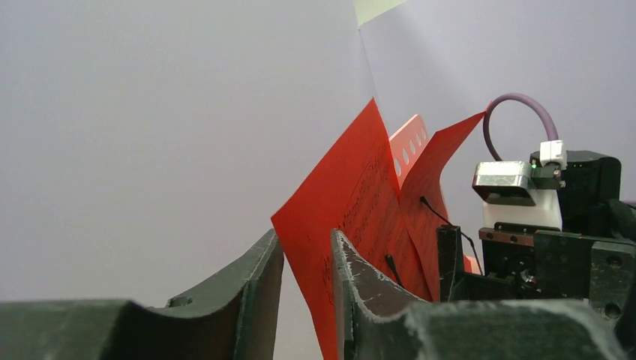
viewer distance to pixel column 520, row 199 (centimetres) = 27
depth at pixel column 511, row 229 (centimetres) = 28
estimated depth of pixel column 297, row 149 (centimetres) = 67
